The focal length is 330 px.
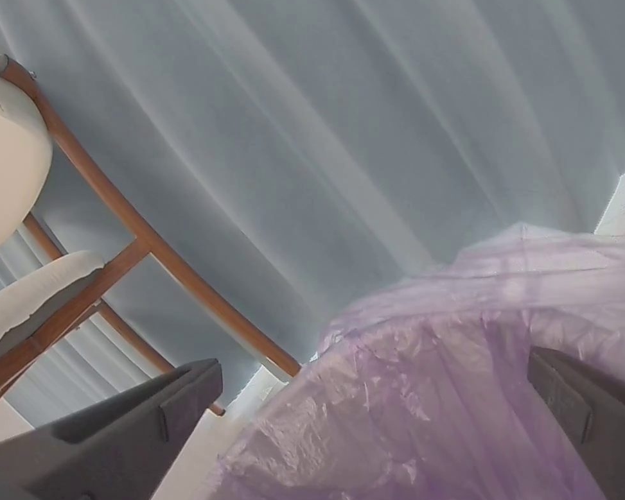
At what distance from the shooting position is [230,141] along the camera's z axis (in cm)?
46.1

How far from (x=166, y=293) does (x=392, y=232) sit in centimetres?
47.8

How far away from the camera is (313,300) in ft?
1.731

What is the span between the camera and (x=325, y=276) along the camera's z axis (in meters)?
0.525

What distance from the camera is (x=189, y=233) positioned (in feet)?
1.815

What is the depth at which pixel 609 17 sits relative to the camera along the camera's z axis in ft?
0.762

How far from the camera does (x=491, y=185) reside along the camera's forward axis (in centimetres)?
40.7

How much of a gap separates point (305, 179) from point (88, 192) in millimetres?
395

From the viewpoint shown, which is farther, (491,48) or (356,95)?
(356,95)

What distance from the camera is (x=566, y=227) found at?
13.58 inches

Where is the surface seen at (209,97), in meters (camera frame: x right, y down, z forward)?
(-0.154, -0.212, 0.442)

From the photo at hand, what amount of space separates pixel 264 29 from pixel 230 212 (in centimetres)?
24.9

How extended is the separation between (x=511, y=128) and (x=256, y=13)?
1.079ft

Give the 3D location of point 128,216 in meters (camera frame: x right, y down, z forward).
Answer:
(-0.285, -0.044, 0.489)

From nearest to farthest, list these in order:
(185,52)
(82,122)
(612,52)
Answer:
(612,52)
(185,52)
(82,122)

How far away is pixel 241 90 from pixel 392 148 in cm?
24.0

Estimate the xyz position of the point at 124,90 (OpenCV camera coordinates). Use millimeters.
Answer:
(-271, -210, 409)

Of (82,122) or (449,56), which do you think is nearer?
(449,56)

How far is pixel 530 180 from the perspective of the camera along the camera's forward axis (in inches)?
13.61

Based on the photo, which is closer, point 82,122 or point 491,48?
point 491,48

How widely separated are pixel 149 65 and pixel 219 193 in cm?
20.8

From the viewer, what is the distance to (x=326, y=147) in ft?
1.254

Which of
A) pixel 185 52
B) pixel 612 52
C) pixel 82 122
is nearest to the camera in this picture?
pixel 612 52
